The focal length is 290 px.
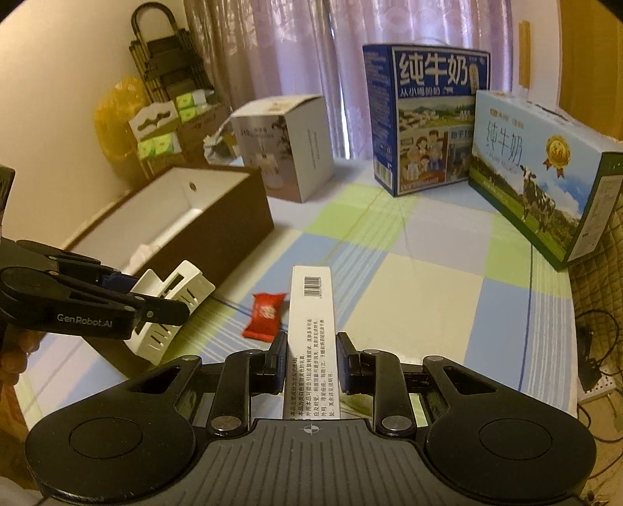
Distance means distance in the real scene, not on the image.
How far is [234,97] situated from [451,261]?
1.803 metres

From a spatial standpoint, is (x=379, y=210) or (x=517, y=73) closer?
(x=379, y=210)

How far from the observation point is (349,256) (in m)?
0.419

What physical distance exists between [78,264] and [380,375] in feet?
0.738

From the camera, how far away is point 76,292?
0.118 meters

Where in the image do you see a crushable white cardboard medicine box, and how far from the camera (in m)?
(312, 335), 0.132 m

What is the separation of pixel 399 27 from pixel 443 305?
131.1cm

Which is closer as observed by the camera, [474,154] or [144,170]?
[474,154]

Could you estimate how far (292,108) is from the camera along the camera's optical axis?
42.3 centimetres

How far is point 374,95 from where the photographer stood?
0.424 m

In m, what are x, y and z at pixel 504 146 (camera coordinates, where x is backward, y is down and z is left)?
(-0.371, -0.202, -0.319)

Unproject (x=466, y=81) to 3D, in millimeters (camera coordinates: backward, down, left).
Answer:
(-375, -328, -271)

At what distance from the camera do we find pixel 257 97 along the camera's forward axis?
1555mm

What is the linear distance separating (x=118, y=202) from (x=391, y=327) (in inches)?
19.63

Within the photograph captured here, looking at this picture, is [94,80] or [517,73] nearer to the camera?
[517,73]

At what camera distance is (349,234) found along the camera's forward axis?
0.455 metres

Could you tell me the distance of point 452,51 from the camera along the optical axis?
0.334m

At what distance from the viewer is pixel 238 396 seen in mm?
68
